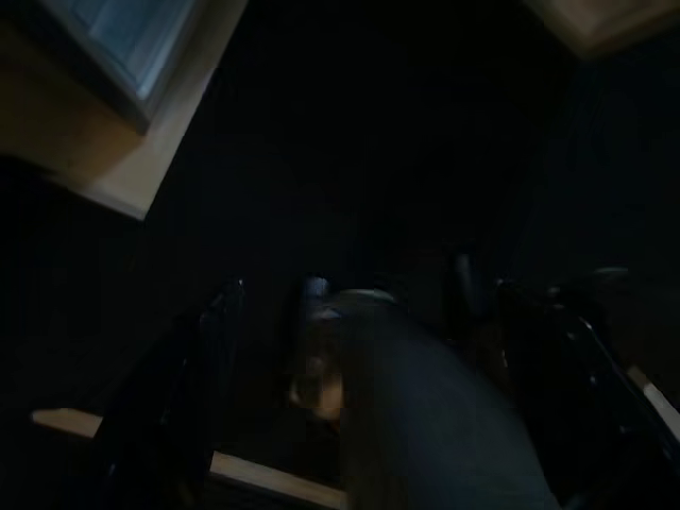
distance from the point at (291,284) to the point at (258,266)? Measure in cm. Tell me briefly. distance from the point at (291,284) to the point at (258,266) is roughly 5.6 cm
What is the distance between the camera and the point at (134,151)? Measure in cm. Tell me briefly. The point at (134,151) is at a depth of 57.0 cm.
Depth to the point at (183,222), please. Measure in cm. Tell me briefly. The distance between the lens and the point at (183,222) is 60.3 cm.
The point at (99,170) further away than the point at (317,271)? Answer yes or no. No.
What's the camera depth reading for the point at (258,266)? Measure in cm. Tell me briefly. Looking through the camera, the point at (258,266) is about 63.5 cm away.
